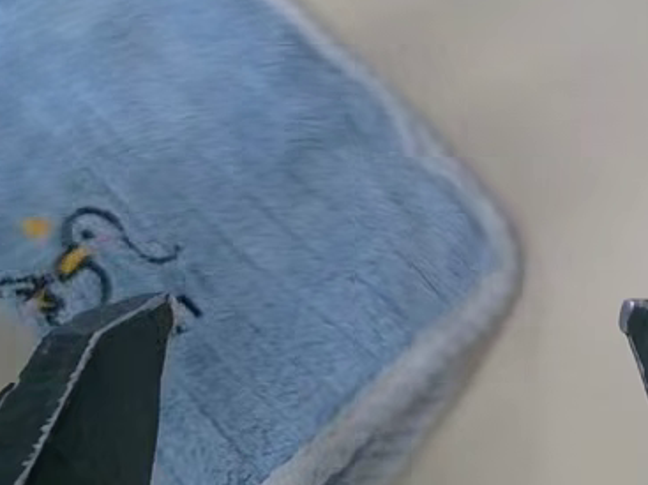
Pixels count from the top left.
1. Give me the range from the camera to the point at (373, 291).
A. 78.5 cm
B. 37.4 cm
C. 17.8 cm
C
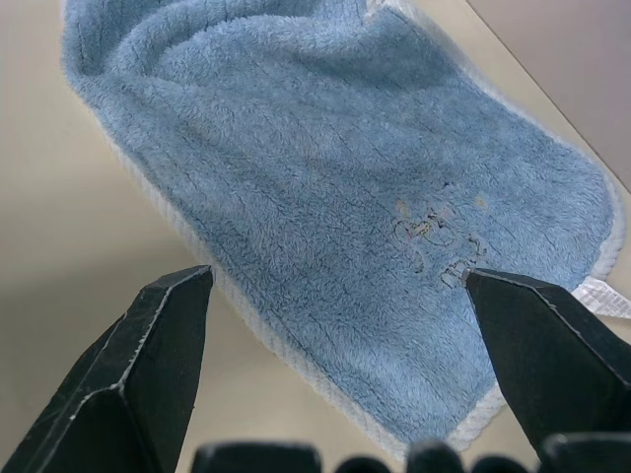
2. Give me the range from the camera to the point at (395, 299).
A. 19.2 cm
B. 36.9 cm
A
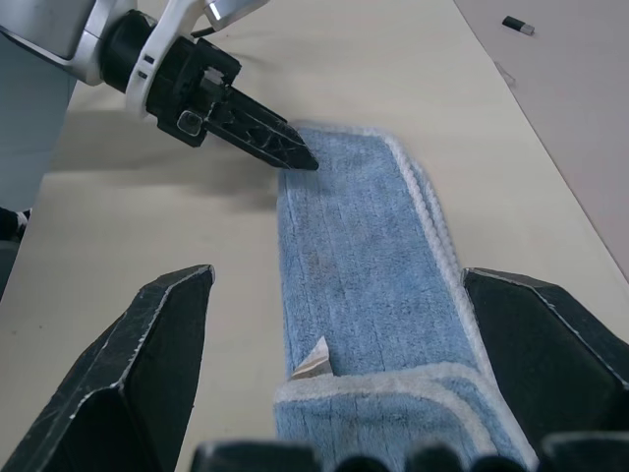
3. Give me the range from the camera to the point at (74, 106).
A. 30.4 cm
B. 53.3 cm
A
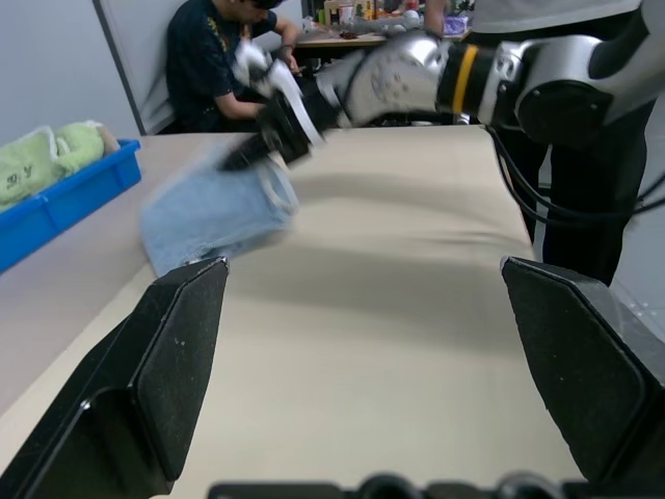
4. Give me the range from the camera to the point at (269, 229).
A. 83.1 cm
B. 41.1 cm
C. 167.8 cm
B
